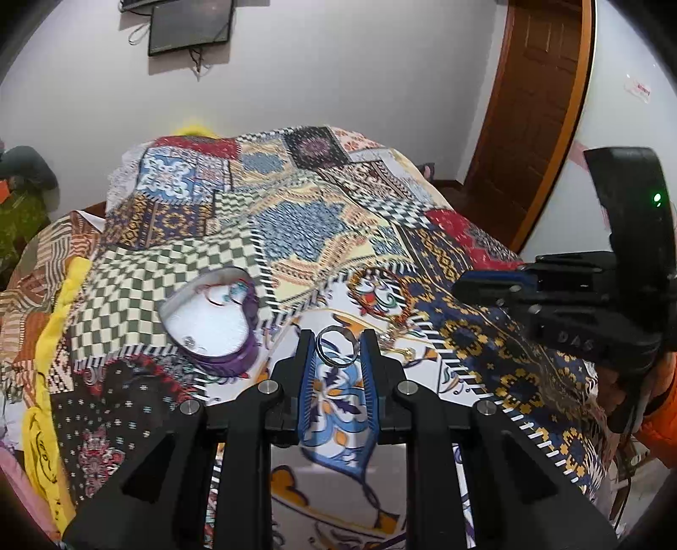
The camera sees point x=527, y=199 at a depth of 137.5 cm.
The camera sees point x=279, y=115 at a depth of 117.8 cm.
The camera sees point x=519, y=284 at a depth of 13.6 cm.
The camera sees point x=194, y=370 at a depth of 19.5 cm.
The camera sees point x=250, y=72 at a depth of 94.3 cm.
